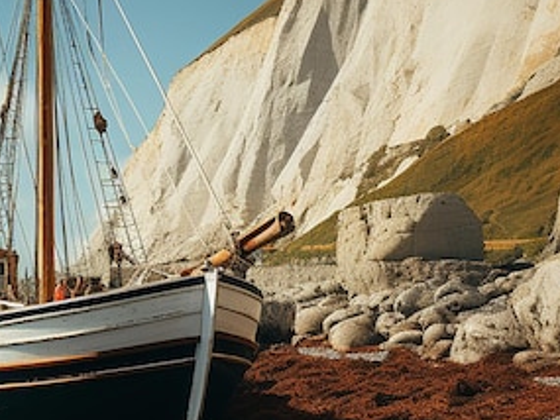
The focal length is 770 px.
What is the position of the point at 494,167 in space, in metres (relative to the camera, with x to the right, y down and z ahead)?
(16.79, -3.20, 66.16)

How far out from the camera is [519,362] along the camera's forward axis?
64.9 feet

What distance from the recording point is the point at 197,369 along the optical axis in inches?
515

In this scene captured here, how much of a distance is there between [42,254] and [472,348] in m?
12.1

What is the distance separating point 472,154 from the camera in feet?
225

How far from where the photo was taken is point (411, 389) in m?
18.0

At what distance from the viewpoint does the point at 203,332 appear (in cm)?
1301

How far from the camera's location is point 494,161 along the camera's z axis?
6673cm

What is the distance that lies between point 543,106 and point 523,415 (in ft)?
189

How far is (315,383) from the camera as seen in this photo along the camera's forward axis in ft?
65.2

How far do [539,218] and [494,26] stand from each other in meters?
27.8

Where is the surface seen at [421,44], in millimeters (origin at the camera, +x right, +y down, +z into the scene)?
(13787, -16506, 82955)

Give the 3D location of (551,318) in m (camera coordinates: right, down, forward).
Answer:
(6.57, 2.75, 20.26)

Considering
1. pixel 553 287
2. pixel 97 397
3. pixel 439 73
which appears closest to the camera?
pixel 97 397

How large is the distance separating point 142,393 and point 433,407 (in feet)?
20.7

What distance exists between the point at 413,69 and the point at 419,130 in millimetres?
7688

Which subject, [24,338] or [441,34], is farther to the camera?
[441,34]

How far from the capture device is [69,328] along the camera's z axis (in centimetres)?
1273

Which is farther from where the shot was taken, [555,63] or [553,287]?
[555,63]

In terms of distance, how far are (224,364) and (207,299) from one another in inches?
56.8

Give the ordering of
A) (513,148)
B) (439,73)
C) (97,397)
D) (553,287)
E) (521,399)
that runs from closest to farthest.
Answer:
(97,397) < (521,399) < (553,287) < (513,148) < (439,73)

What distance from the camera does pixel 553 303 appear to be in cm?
2037
